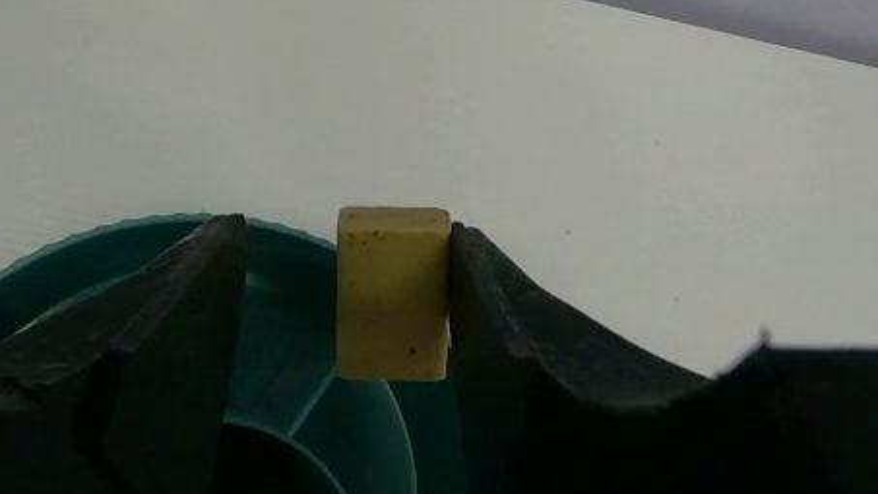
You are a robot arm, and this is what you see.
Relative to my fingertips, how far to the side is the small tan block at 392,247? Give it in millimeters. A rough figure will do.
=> 10 right
